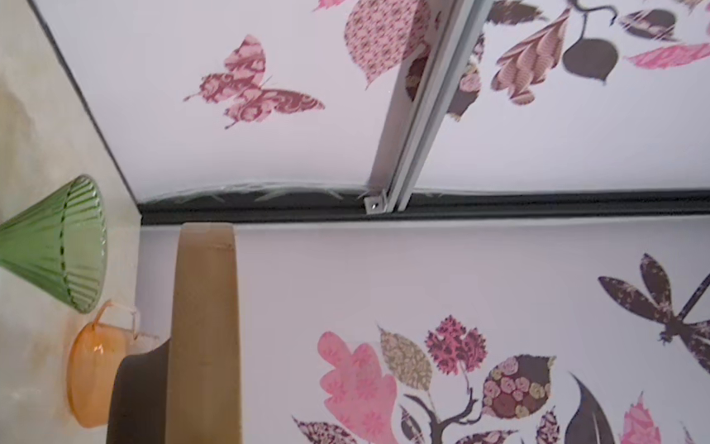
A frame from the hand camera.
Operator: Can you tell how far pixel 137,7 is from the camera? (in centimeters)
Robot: Approximately 54.3 cm
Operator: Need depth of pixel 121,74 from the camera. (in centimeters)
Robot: Approximately 62.6 cm
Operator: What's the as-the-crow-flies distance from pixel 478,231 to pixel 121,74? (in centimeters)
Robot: Approximately 62.8 cm
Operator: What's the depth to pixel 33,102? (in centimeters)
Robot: Approximately 44.6 cm
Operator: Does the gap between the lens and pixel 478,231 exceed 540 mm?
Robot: Yes
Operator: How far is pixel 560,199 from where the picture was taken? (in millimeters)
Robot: Approximately 1032 mm
